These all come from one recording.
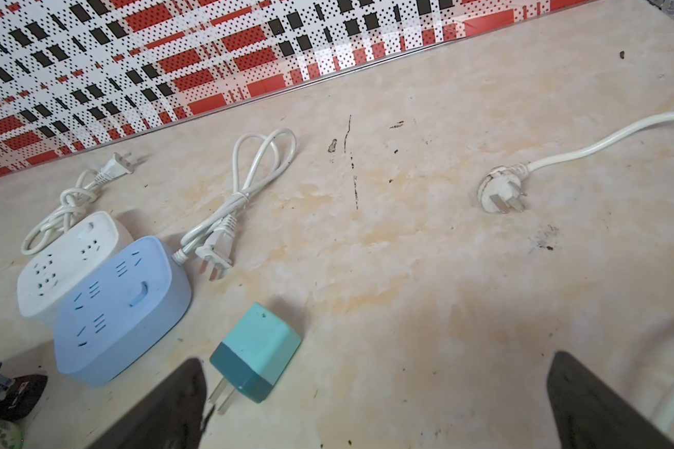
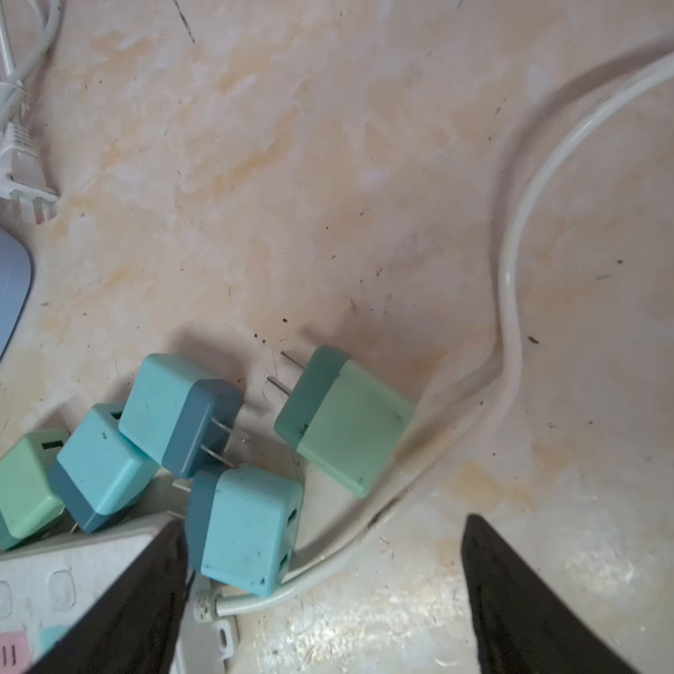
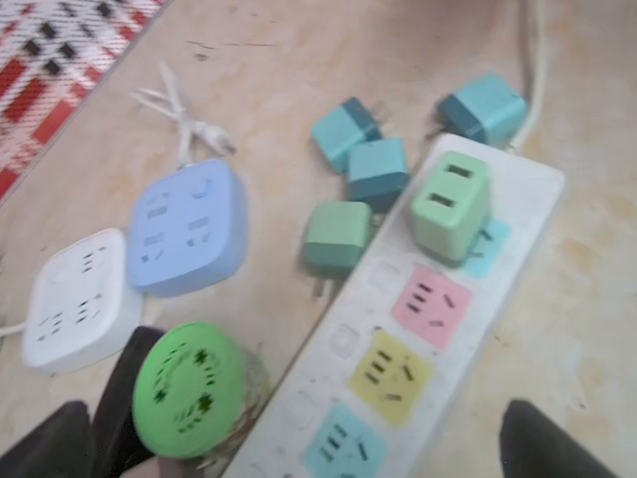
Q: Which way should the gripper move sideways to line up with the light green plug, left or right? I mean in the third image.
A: right
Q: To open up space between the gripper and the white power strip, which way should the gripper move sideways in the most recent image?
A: left
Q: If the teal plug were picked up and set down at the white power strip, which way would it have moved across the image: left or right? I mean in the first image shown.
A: left
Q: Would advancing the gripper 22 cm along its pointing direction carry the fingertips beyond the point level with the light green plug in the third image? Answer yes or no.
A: yes
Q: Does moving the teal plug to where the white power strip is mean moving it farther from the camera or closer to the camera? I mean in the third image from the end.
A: farther
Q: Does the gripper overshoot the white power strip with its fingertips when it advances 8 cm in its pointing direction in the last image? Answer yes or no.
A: no
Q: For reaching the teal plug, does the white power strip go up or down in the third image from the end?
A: down
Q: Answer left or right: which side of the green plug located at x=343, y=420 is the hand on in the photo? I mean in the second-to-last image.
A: left
